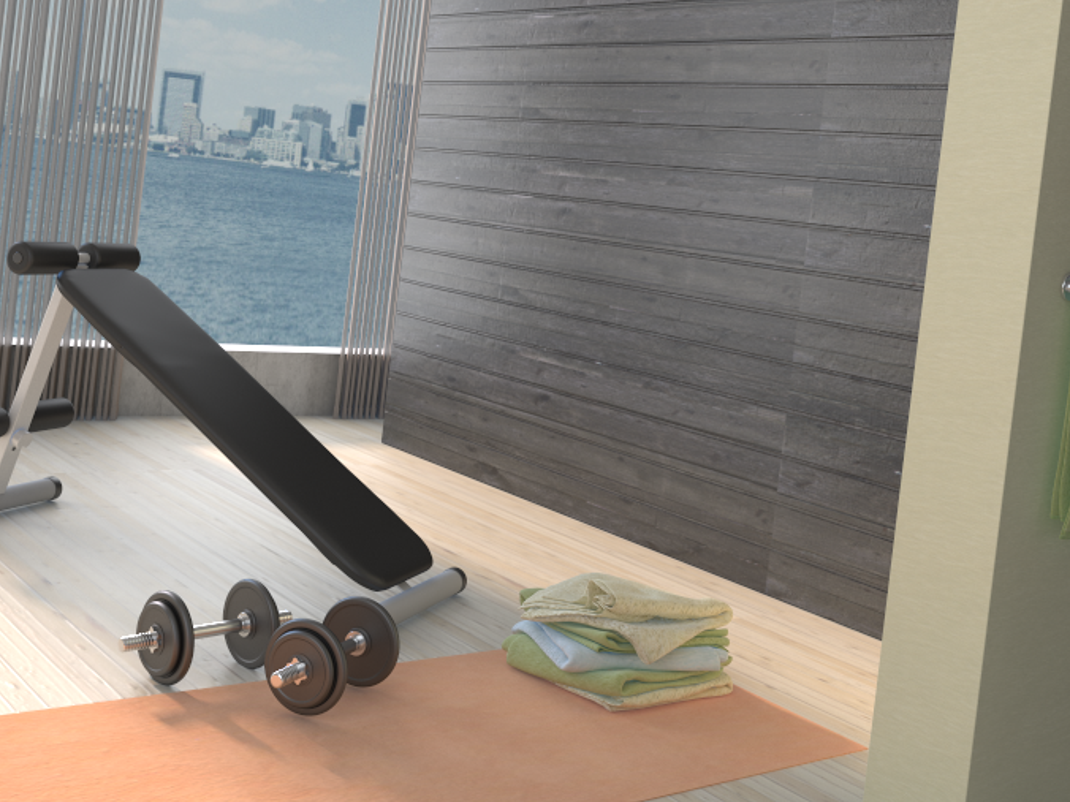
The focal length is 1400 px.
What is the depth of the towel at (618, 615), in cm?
303.8
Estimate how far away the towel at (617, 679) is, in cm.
299.3
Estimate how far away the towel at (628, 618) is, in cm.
301.0
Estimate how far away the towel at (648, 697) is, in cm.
299.8
